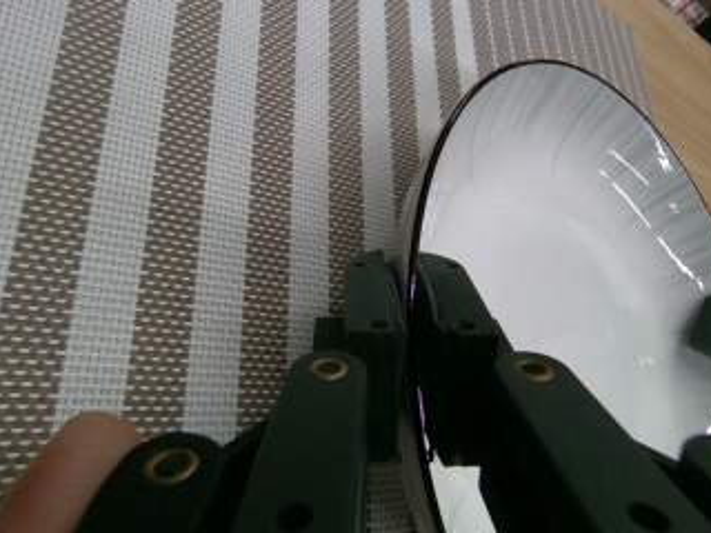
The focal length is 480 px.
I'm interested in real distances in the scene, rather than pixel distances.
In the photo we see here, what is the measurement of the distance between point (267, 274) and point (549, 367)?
69 millimetres

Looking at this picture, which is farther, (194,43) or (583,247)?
(583,247)

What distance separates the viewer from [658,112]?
286mm

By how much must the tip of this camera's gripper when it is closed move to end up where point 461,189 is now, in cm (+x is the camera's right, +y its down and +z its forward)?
(2.0, -2.9, 2.3)

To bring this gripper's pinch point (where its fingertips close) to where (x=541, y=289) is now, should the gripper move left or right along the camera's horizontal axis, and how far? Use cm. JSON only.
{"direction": "right", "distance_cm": 5.2}

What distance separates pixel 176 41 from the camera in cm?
12.1

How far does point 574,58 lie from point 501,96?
144 mm

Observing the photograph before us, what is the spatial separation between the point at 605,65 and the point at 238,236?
24.3 centimetres

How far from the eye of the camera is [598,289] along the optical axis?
0.587ft

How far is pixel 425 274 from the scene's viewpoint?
0.291 feet

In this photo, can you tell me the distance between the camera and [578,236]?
17.7 centimetres

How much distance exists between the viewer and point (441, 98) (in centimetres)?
17.3

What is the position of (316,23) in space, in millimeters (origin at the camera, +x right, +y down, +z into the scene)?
(-12, -75, 149)

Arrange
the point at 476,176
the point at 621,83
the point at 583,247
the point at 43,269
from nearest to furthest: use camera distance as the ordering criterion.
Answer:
the point at 43,269
the point at 476,176
the point at 583,247
the point at 621,83

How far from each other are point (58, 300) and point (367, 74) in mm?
111

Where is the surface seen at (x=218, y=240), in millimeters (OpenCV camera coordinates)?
(-32, -6, 112)

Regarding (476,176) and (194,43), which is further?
(476,176)

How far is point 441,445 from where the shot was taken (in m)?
0.08

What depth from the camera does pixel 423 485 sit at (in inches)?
2.72

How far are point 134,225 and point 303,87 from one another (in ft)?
0.21

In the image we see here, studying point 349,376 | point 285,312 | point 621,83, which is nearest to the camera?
point 349,376

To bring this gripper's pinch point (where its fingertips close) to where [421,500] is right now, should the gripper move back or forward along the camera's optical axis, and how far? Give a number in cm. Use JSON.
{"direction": "back", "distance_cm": 4.2}

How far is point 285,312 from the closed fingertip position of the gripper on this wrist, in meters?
0.03

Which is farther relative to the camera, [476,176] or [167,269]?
[476,176]

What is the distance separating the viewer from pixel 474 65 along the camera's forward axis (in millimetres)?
191

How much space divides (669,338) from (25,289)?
209mm

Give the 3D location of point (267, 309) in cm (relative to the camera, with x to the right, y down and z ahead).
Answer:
(-2.1, 1.0, 11.4)
